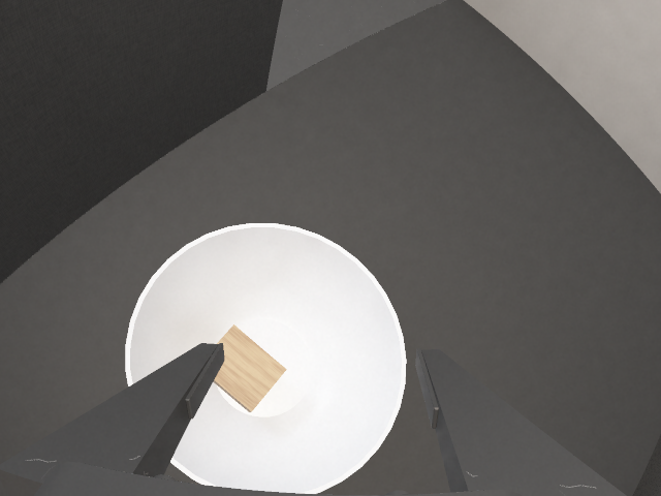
nearer the camera? pixel (304,426) or pixel (197,142)
Answer: pixel (304,426)
The block at (246,370) is how far from the camera? Use centimetres. Roughly is fine.
Answer: 27 cm
I need to know which is nearer the camera, pixel (561,285) or the bowl at (298,328).
Answer: the bowl at (298,328)
As seen in the photo, which lies farther from the camera: pixel (2,9) or pixel (396,421)?
Answer: pixel (2,9)
